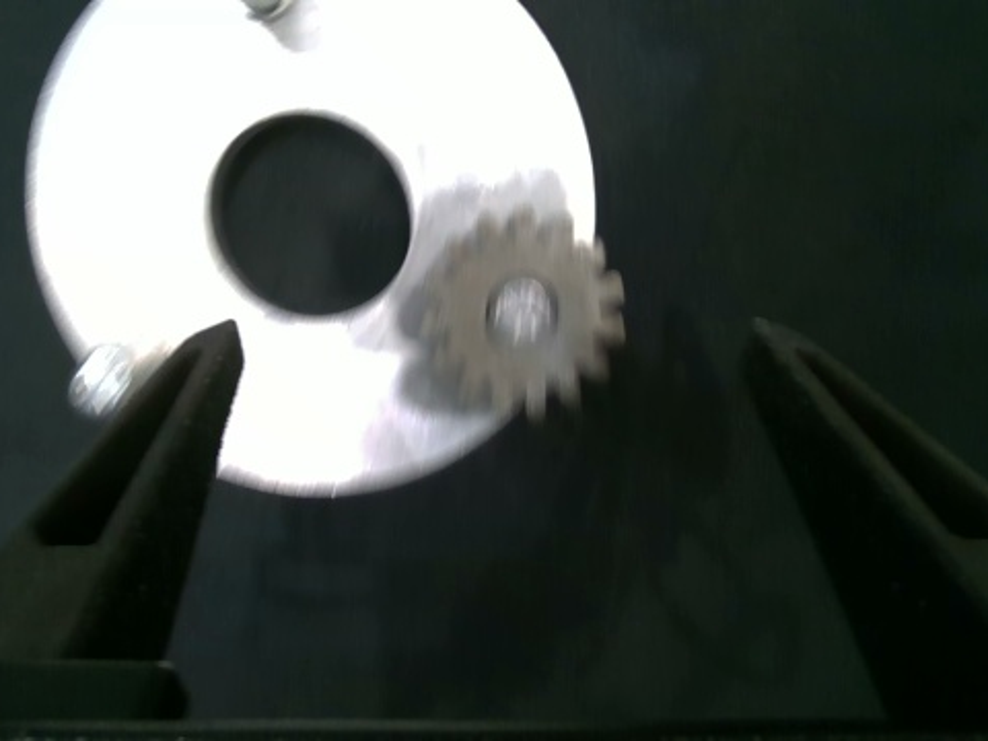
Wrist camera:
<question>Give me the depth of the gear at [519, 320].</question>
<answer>Approx. 14.9 centimetres</answer>
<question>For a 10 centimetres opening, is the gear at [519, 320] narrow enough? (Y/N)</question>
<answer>Y</answer>
